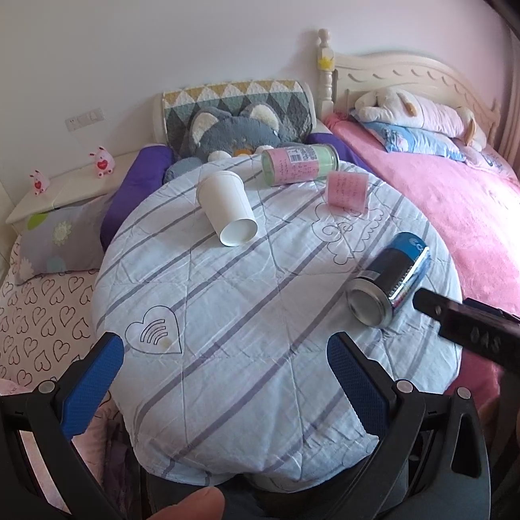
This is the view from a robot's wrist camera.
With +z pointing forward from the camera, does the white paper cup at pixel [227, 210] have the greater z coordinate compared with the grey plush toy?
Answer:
no
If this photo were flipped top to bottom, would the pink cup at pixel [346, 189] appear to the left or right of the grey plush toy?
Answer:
right
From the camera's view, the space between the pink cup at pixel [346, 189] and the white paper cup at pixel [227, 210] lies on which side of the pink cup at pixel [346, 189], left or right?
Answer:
left
